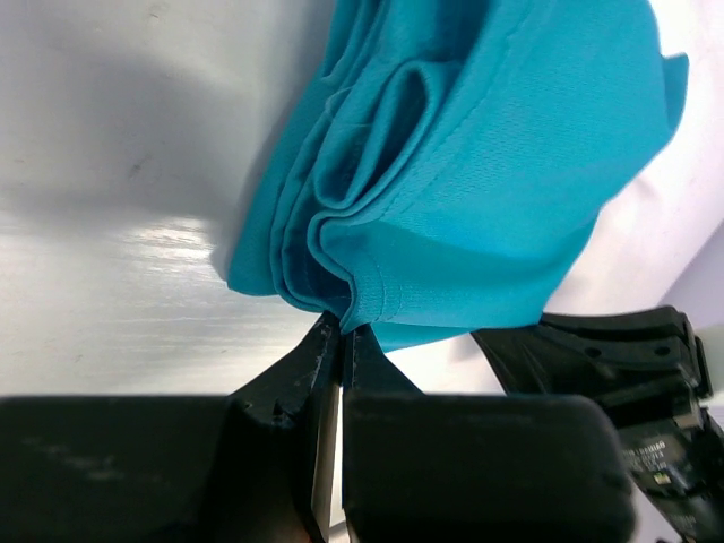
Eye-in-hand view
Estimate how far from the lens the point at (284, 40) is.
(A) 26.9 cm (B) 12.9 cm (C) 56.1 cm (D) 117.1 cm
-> B
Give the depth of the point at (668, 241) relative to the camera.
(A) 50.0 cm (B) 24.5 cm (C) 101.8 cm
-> A
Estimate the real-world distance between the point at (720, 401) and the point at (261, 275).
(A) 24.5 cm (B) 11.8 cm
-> A
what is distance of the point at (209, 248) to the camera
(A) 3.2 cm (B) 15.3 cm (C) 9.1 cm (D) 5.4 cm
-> B
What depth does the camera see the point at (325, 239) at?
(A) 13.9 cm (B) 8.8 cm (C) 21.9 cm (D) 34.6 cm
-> A
